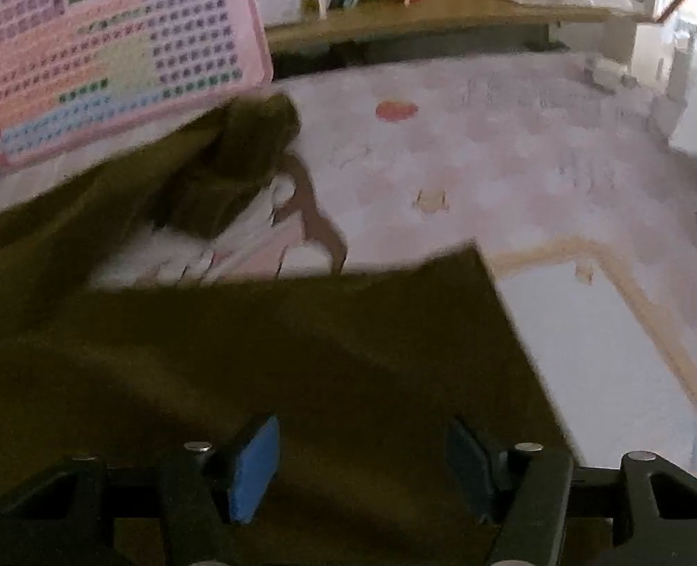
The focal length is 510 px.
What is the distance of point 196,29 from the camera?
464 millimetres

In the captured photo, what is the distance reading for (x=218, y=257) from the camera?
0.327 metres

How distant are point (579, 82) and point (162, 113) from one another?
0.424m

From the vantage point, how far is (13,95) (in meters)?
0.438

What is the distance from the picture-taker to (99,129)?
0.471 meters

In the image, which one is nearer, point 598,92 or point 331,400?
point 331,400

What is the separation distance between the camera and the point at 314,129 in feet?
1.402

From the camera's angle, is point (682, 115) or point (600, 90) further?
point (600, 90)

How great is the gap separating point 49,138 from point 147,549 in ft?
1.476

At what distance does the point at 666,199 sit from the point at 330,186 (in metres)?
0.250

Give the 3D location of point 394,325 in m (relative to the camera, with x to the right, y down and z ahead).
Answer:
(0.023, 0.021, 0.261)

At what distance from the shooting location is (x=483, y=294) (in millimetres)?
264

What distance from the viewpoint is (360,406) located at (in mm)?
228

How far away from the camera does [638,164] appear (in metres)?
0.359

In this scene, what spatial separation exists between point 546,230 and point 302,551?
0.785 ft

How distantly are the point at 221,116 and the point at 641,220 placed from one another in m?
0.314

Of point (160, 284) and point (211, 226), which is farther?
point (211, 226)

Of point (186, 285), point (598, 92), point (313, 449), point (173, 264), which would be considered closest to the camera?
point (313, 449)

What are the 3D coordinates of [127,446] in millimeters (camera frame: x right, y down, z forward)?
(-105, 76, 221)

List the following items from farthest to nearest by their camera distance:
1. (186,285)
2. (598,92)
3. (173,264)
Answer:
1. (598,92)
2. (173,264)
3. (186,285)

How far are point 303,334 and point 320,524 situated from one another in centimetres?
9.6

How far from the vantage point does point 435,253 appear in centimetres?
30.8

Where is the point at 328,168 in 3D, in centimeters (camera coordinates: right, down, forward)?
(-1.5, -8.6, 38.4)
